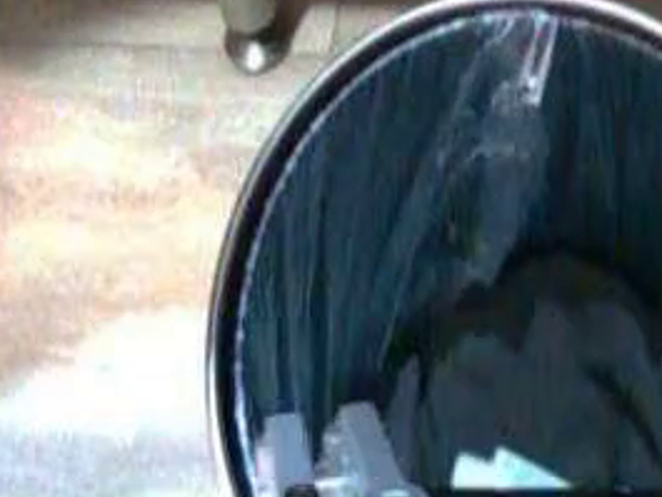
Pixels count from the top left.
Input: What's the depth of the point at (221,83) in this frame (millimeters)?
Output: 704
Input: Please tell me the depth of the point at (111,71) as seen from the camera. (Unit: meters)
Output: 0.73
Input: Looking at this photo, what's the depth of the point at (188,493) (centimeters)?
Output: 58
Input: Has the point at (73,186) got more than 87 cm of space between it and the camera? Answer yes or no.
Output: No
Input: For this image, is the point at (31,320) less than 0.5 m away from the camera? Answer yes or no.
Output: No
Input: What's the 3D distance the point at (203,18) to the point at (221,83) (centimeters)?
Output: 6
